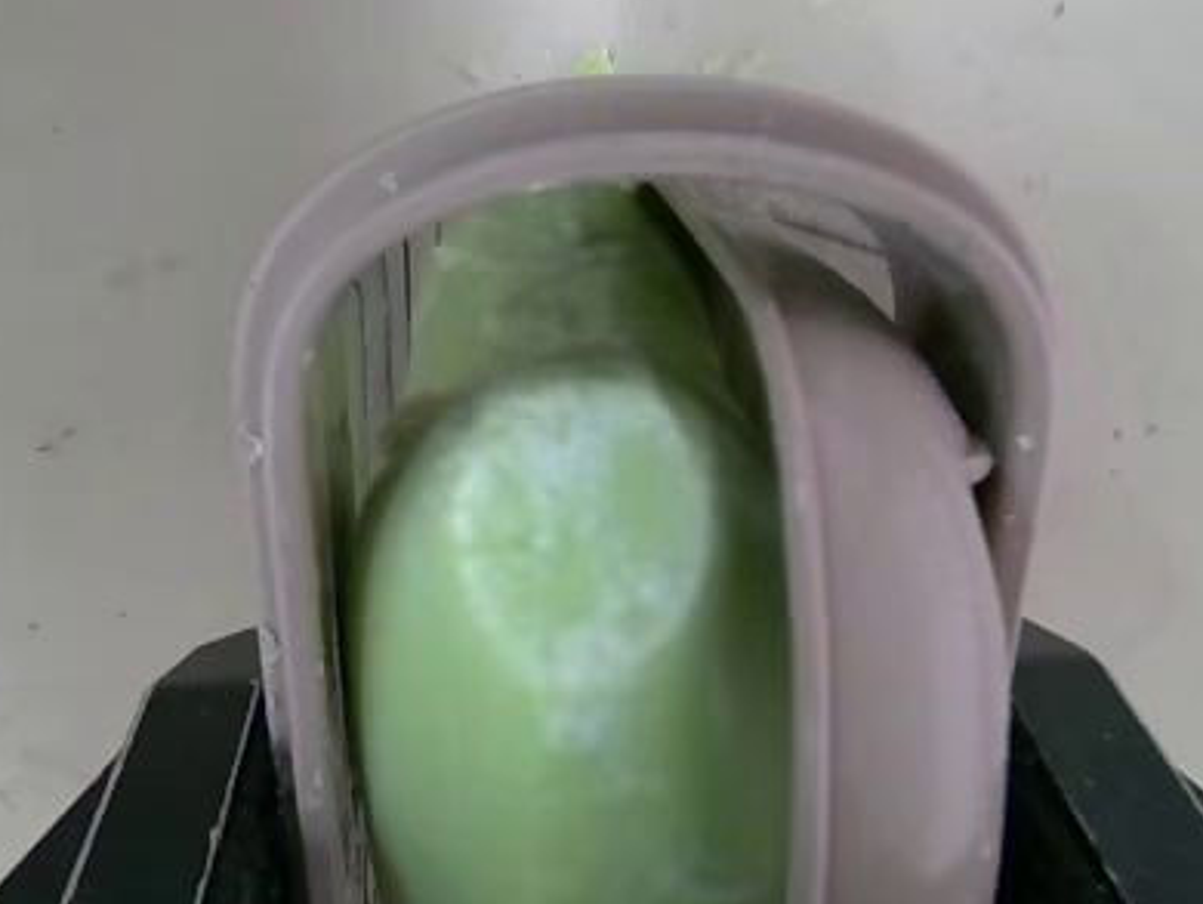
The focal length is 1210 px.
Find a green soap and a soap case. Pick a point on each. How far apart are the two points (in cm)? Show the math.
Green soap: at (566, 606), depth: about 5.9 cm
Soap case: at (859, 399), depth: about 5.8 cm
Offset across the image: about 1.7 cm
Depth offset = 5.9 - 5.8 = 0.1 cm
Total distance = sqrt(offset across the image^2 + depth offset^2) = sqrt(1.7^2 + 0.1^2) = 1.7 cm
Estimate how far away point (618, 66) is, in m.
0.135
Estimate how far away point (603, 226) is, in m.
0.071
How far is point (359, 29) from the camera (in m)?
0.134
